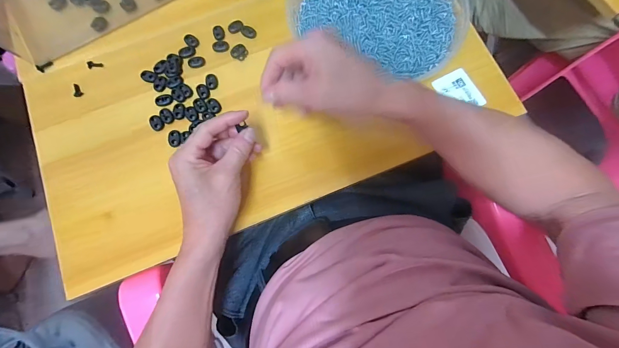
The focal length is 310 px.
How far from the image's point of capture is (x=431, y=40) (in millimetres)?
395

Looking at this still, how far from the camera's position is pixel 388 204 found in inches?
16.09

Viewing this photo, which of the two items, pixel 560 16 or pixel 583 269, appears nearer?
pixel 583 269

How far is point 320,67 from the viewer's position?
0.888 ft

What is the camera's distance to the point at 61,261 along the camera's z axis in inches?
13.68

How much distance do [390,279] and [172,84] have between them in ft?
1.171

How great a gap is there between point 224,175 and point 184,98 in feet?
0.526

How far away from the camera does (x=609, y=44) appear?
1.690ft

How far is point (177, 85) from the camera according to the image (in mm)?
407

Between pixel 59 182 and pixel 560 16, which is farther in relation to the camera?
pixel 560 16

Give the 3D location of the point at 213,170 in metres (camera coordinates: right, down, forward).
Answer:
(-0.096, -0.004, 0.308)

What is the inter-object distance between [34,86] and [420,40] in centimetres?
50.5

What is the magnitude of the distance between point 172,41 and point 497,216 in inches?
18.84

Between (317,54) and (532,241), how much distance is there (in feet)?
1.083

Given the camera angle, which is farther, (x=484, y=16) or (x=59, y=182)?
(x=484, y=16)

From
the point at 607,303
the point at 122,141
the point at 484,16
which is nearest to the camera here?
the point at 607,303

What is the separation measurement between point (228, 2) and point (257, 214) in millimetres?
309

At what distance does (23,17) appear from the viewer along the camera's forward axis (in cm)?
44.0

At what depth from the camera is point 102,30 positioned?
42.9cm

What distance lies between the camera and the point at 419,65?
38.9cm

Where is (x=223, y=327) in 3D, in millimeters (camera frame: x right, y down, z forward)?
(-106, 188, 376)

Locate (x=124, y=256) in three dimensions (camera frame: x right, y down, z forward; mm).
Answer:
(-229, 103, 382)

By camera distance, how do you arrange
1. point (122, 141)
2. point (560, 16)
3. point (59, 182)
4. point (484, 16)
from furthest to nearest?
1. point (484, 16)
2. point (560, 16)
3. point (122, 141)
4. point (59, 182)
